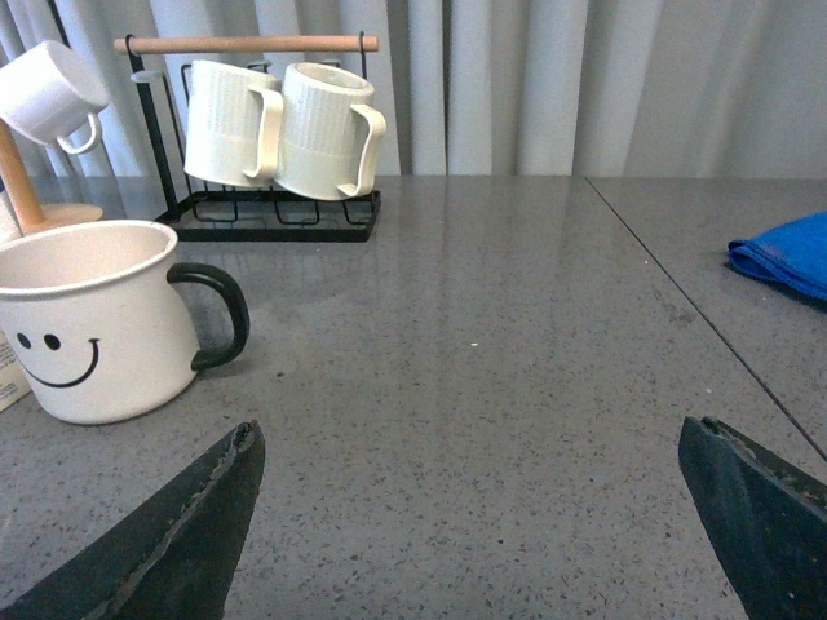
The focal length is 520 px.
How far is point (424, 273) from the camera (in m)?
0.45
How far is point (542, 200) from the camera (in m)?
0.62
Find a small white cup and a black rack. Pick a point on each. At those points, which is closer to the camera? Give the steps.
Small white cup: at (53, 91), depth ≈ 45.6 cm
Black rack: at (228, 213), depth ≈ 58.7 cm
Depths: 45.6 < 58.7
Answer: small white cup
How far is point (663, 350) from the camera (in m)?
0.34
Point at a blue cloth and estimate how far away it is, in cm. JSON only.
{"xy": [788, 255], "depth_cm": 41.2}
